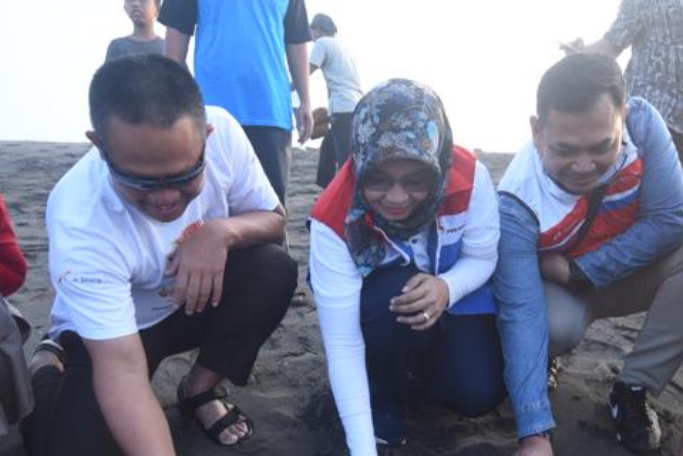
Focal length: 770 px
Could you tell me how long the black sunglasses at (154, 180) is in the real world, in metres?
It's about 0.16 m long.
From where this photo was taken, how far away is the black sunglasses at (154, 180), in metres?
Estimated at 1.29 m.
